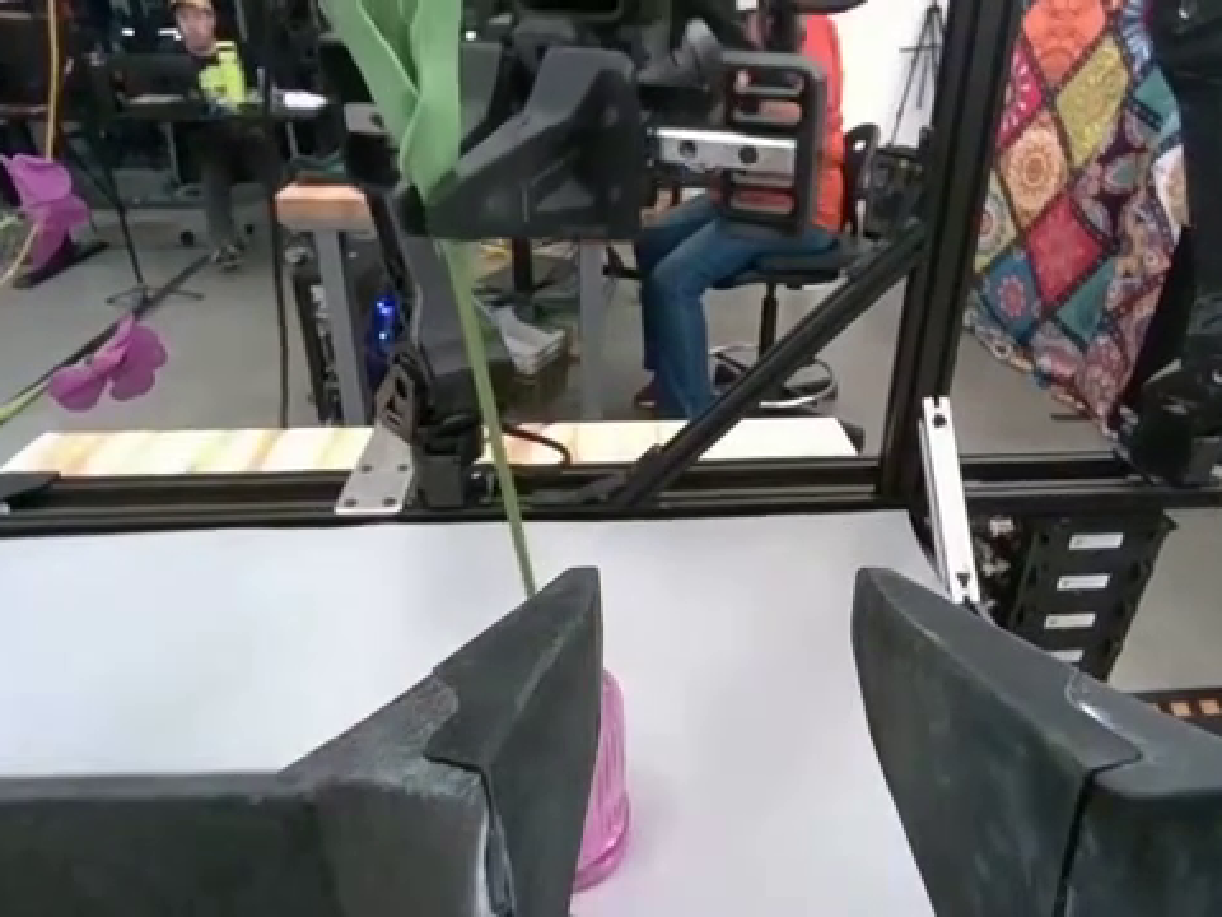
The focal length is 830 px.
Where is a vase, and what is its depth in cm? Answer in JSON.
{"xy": [607, 818], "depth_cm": 38.1}
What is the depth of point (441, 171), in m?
0.213
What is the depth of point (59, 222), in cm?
26.5
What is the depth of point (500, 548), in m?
0.612
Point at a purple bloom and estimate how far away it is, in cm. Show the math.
Pixel: (120, 368)
Edges: (69, 409), (158, 337)
Span in the image = sqrt((158 - 69)^2 + (409 - 337)^2) = 114 px
Real span: about 3.7 cm
Distance from the camera = focal length * real span / span in the image = 830 * 3.7 / 114 = 26.9 cm
